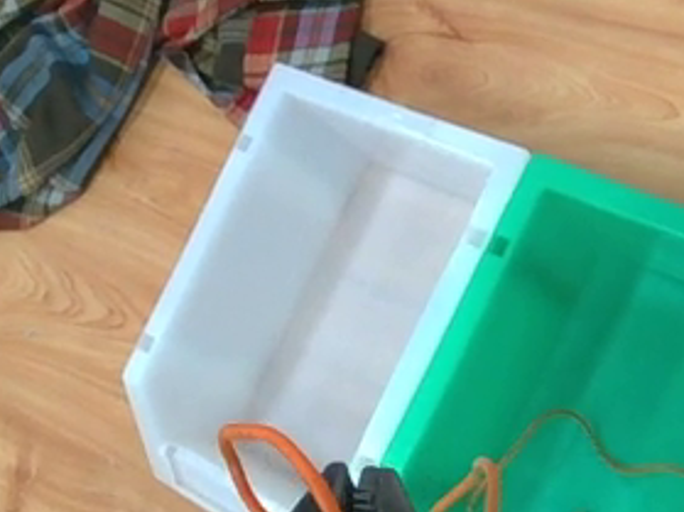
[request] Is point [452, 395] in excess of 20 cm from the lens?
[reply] Yes.
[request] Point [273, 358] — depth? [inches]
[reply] 19.0 in.
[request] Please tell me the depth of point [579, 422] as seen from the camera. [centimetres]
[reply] 40.7 cm.
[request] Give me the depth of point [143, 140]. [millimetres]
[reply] 565 mm.
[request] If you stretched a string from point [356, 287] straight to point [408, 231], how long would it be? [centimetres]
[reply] 3.4 cm.
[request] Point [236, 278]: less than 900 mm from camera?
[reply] Yes.
